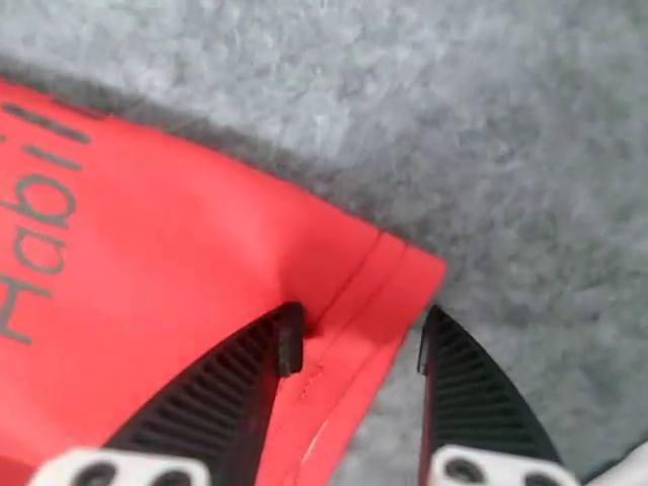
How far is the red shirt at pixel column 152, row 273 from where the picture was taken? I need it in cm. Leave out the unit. 11.4
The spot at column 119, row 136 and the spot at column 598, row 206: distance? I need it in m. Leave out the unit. 0.111
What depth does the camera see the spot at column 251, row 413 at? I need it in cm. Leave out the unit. 9.0
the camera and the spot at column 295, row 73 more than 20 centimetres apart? No
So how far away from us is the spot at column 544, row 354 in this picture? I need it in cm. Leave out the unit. 12.6
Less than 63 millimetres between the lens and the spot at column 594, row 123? No
